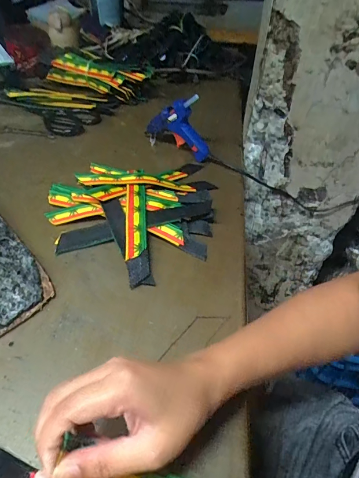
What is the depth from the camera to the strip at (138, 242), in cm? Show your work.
Edges: (133, 184), (138, 285)
Physical size across the line of sight ≈ 13.3 cm
Size in pixels = √((138 − 133)² + (285 − 184)²) = 101 px
Focal length ≈ 330 px
Depth = focal length × physical size ÷ size in pixels = 330 × 13.3 ÷ 101 = 43.5 cm
